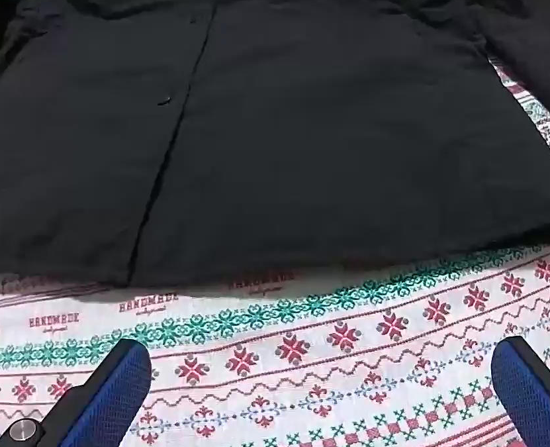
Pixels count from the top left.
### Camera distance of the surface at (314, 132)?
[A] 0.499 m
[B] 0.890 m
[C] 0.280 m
[C]

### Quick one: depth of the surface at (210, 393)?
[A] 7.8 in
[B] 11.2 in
[A]

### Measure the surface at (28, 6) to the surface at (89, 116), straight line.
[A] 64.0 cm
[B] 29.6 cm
[B]

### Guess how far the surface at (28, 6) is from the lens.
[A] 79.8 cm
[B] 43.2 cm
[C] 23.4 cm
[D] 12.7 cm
[B]

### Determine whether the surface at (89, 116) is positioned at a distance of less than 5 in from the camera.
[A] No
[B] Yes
[A]

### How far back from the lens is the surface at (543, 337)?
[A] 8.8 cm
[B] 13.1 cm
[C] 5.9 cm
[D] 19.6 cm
[D]

